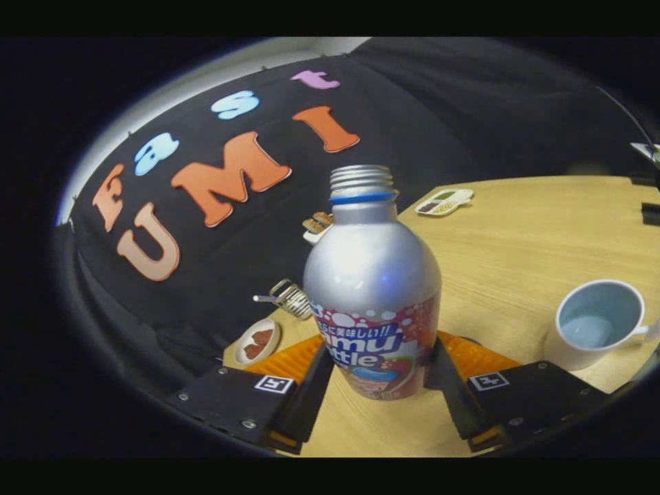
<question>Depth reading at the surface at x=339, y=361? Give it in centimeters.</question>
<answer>As far as I can tell, the surface at x=339, y=361 is 10.0 cm from the camera.</answer>
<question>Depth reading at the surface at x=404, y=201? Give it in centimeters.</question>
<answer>As far as I can tell, the surface at x=404, y=201 is 79.1 cm from the camera.</answer>
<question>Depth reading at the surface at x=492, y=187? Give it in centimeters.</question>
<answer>As far as I can tell, the surface at x=492, y=187 is 48.2 cm from the camera.</answer>
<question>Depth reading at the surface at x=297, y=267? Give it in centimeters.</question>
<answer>As far as I can tell, the surface at x=297, y=267 is 69.9 cm from the camera.</answer>
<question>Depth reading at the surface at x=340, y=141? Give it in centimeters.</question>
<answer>As far as I can tell, the surface at x=340, y=141 is 66.9 cm from the camera.</answer>
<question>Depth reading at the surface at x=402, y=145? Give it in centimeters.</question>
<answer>As far as I can tell, the surface at x=402, y=145 is 74.6 cm from the camera.</answer>
